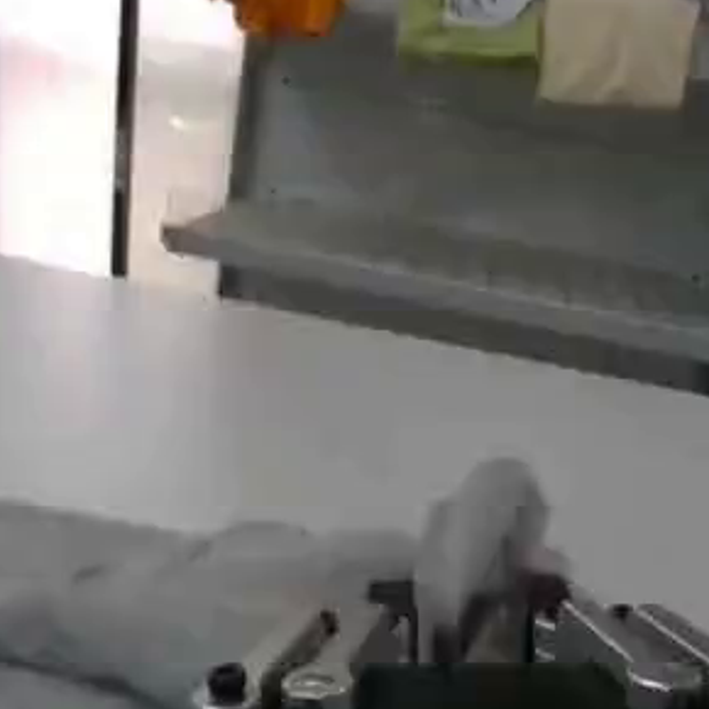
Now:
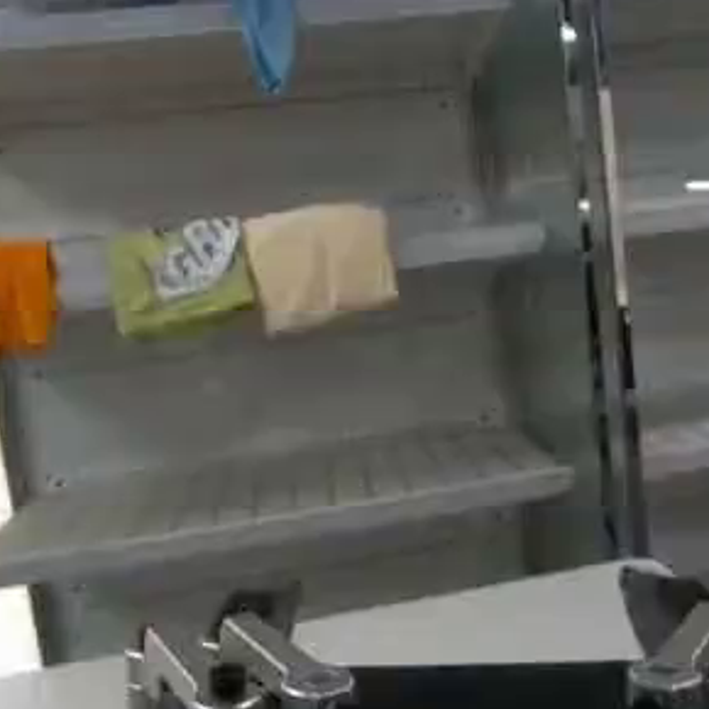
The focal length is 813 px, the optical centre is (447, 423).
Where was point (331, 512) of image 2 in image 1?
[528, 303]
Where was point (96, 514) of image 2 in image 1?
[303, 230]
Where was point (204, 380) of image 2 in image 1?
[440, 140]
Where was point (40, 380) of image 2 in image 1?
[287, 88]
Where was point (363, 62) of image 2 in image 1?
out of view
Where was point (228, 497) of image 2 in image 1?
[430, 257]
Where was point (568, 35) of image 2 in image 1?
out of view
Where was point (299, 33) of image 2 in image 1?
out of view
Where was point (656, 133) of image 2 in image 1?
out of view
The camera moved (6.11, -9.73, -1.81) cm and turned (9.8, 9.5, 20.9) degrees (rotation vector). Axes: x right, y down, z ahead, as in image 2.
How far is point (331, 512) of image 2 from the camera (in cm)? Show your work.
In image 1: (528, 303)
Lens distortion: small
With the camera's turn undone = (528, 303) rotated by (-9.8, -9.5, -20.9) degrees = (373, 444)
Disparity in y = 444 - 512 = -68 px
Pixels from centre = 444 - 423 = 21 px
Depth = (focal length * move down - pixels from centre * move ahead) / disparity = (813 * (-9.73) - 21 * (-1.81)) / (-68) = (-7910.49 - (-38.01)) / (-68) = -7872.48 / (-68) = 115.8 cm
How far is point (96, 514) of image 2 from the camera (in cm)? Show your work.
In image 1: (303, 230)
Lens distortion: small
With the camera's turn undone = (303, 230) rotated by (-9.8, -9.5, -20.9) degrees = (128, 454)
Disparity in y = 454 - 514 = -60 px
Pixels from centre = 454 - 423 = 31 px
Depth = (focal length * move down - pixels from centre * move ahead) / disparity = (813 * (-9.73) - 31 * (-1.81)) / (-60) = (-7910.49 - (-56.11)) / (-60) = -7854.38 / (-60) = 130.9 cm
